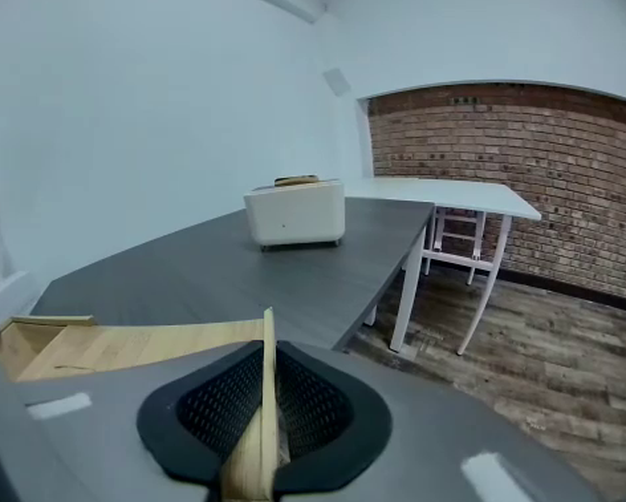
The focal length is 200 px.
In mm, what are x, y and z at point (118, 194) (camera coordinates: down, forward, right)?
(-208, 493, -677)

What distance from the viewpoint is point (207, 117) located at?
700 mm

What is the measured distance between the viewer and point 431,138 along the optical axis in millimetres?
1316

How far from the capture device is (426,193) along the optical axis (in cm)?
86.5

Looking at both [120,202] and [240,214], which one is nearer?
[120,202]

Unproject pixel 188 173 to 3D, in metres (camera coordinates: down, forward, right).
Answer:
(-0.328, 0.696, -0.502)

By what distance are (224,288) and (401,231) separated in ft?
1.307

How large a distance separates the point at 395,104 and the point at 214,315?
1.823 meters

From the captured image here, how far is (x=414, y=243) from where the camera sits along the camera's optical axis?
0.436 m

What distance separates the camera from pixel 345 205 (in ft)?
2.513

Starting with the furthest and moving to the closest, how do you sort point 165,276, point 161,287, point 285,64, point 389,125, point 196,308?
point 389,125 → point 285,64 → point 165,276 → point 161,287 → point 196,308

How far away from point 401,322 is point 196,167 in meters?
1.137

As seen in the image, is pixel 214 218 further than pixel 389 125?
No

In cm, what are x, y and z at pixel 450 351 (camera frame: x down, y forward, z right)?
(51.8, 93.5, 74.6)

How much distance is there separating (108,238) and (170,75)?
0.707m

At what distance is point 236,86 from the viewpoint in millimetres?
769

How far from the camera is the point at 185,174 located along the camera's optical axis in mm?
682

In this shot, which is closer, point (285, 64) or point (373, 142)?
point (285, 64)

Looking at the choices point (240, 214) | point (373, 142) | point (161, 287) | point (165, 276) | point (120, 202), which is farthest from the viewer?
point (373, 142)

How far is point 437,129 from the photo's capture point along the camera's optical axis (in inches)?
49.81

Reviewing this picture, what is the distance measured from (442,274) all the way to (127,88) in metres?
2.237

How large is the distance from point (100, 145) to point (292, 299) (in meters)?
0.823

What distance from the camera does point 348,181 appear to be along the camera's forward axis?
1.452m
